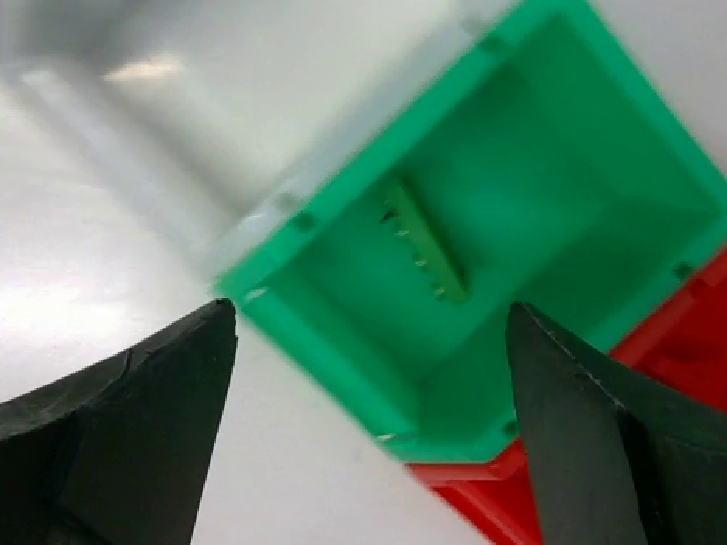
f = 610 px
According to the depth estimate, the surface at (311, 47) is 27.2 centimeters from the camera.
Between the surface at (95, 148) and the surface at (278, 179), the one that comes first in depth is the surface at (95, 148).
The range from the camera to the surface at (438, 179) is 28.8 centimeters.
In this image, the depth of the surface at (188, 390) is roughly 12.0 centimeters.
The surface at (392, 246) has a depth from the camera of 29.4 centimeters.
